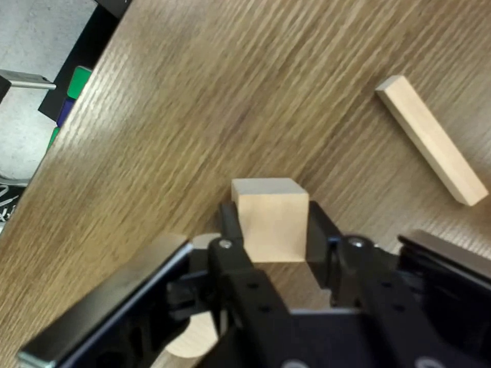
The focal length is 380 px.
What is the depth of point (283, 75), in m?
0.173
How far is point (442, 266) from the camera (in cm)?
11.4
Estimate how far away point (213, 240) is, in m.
0.131
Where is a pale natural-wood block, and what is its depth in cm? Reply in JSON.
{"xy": [421, 127], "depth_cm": 16.8}
